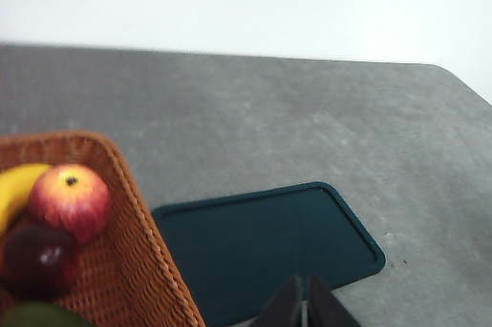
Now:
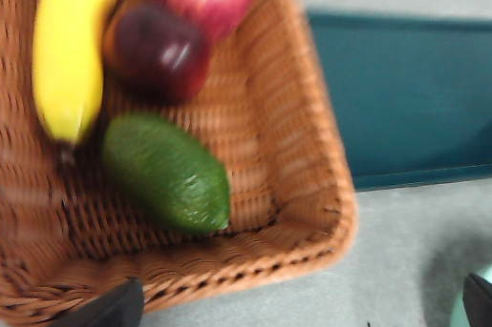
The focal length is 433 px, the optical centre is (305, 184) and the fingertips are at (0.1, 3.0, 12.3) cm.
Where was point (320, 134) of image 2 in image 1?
[169, 285]
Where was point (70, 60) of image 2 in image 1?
out of view
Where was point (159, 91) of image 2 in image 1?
[41, 287]
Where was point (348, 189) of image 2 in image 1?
[196, 316]
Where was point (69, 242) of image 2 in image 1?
out of view
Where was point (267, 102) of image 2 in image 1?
[130, 276]
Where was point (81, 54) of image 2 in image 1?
out of view
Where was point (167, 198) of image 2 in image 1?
out of view
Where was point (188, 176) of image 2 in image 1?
out of view
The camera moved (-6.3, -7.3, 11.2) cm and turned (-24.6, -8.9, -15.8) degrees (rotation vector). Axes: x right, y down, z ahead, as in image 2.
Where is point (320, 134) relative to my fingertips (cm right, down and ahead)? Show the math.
Same point in image 1: (169, 285)
Lens distortion: small
With the camera's turn undone = (169, 285) rotated by (24.6, 8.9, 15.8) degrees = (243, 67)
Shift in x = 243 - 320 = -77 px
Pixels from centre = 243 - 305 = -62 px
Depth = (focal length * move right - pixels from centre * move ahead) / shift = (433 * (-6.3) - (-62) * 11.2) / (-77) = (-2727.9 - (-694.4)) / (-77) = -2033.5 / (-77) = 26.4 cm
Right of the camera = (x - centre x) * depth / focal length = (320 - 305) * 26.4 / 433 = 0.9 cm
Down from the camera = (y - centre y) * depth / focal length = (134 - 184) * 26.4 / 433 = -3.0 cm
From the fingertips = (right, down, depth) - fingertips = (0.9, -3.0, 26.4) - (0.1, 3.0, 12.3) = (0.8, -6.0, 14.1) cm
Between the fingers? no
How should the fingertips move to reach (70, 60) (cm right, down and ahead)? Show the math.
Same point in image 1: out of view, so can't triangulate
Depth by eye: about 24.5 cm
Right of the camera = (x - centre x) * depth / focal length = (70 - 305) * 24.5 / 433 = -13.3 cm
Down from the camera = (y - centre y) * depth / focal length = (60 - 184) * 24.5 / 433 = -7.0 cm
From the fingertips = (right, down, depth) - fingertips = (-13.3, -7.0, 24.5) - (0.1, 3.0, 12.3) = (-13.4, -10.0, 12.2) cm
Between the fingers? no
